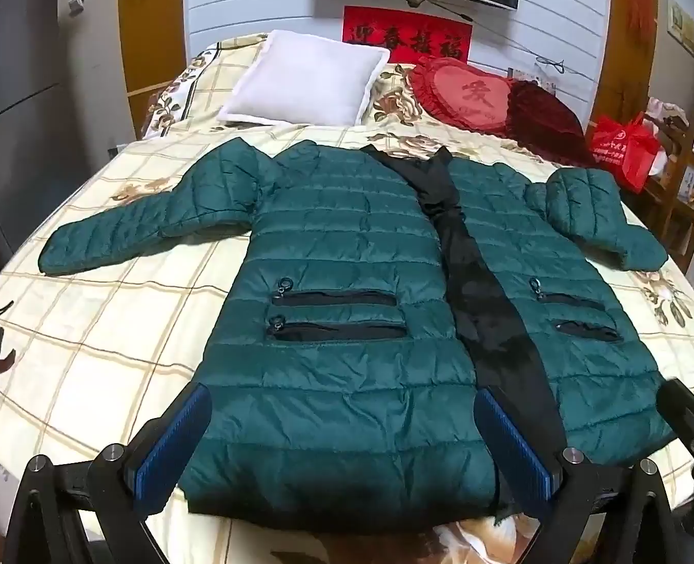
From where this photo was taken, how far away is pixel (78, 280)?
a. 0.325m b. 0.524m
a.
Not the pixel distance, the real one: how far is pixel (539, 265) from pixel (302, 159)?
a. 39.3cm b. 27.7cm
a.
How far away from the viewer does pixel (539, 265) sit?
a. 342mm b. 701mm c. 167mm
a.
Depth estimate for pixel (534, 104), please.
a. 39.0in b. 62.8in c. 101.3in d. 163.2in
a.
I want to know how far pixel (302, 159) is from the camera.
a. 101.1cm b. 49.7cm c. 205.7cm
b.
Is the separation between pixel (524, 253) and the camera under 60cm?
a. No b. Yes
b.
